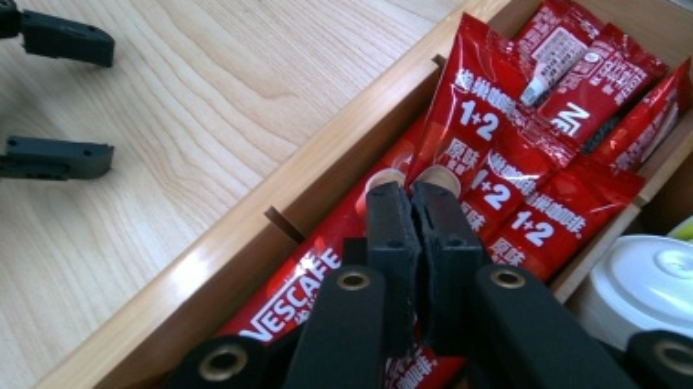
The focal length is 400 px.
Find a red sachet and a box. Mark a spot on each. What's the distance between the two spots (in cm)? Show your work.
Red sachet: at (615, 72), depth ≈ 14.0 cm
Box: at (191, 300), depth ≈ 10.6 cm
Offset across the image ≈ 15.2 cm
Depth offset = 14.0 - 10.6 = 3.4 cm
Distance = sqrt(offset across the image^2 + depth offset^2) = sqrt(15.2^2 + 3.4^2) = 15.6 cm
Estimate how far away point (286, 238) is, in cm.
12.1
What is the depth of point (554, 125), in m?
0.136
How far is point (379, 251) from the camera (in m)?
0.074
